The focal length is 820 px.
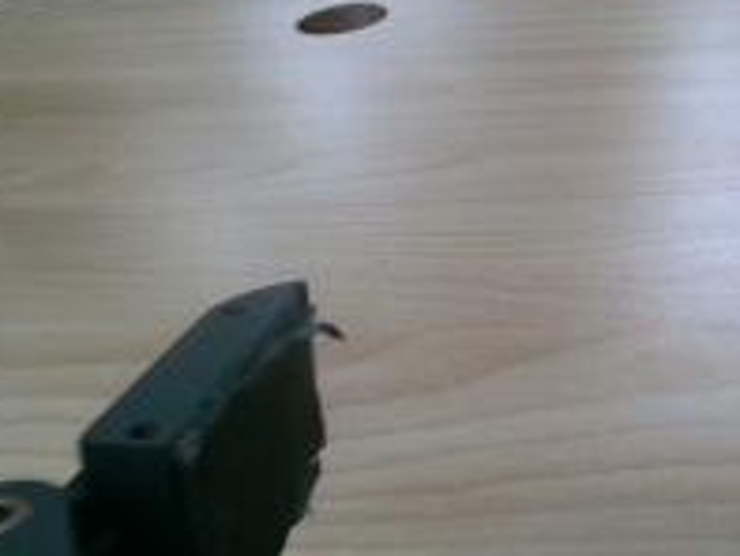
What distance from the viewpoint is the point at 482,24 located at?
1.328 ft

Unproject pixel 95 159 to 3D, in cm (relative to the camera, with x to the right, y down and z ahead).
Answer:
(-10.6, -4.7, 35.0)

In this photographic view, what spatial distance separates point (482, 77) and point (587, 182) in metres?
0.104

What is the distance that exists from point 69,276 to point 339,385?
0.114 meters

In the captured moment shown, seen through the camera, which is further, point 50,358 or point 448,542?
point 50,358

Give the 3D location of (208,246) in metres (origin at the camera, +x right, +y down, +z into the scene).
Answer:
(-0.050, -0.010, 0.275)

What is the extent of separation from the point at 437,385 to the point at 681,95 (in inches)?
6.91

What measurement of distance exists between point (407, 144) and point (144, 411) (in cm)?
24.5

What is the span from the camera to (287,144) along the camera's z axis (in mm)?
329

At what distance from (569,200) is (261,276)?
0.098 metres

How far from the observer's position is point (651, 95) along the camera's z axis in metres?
0.307

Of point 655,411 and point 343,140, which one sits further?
point 343,140

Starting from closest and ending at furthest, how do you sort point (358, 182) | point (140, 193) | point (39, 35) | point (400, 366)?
point (400, 366) → point (358, 182) → point (140, 193) → point (39, 35)

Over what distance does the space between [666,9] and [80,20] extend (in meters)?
0.346

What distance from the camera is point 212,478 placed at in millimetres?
74

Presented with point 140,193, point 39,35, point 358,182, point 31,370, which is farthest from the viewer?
point 39,35

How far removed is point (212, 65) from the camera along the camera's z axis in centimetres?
42.0

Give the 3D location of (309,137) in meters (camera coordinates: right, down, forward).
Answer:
(-0.022, -0.055, 0.330)

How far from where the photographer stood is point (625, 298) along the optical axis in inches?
8.28

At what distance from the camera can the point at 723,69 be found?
1.031ft

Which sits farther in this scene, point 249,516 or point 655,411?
point 655,411

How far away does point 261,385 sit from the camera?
83 millimetres

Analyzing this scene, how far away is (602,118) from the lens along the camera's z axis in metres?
0.298
